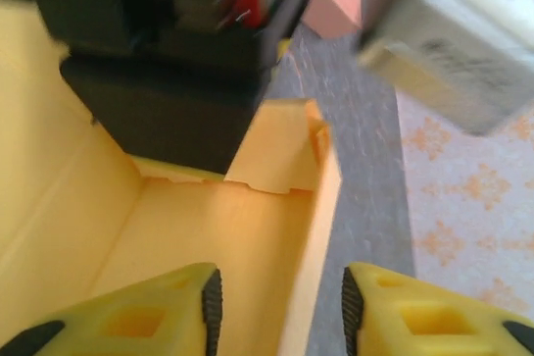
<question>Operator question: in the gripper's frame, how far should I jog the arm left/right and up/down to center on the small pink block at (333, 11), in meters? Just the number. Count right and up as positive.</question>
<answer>(0.044, 0.025)</answer>
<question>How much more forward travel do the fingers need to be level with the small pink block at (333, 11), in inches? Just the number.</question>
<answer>10.7</answer>
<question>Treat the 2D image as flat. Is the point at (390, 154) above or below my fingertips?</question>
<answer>above</answer>
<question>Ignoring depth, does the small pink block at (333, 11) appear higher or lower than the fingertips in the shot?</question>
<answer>higher</answer>
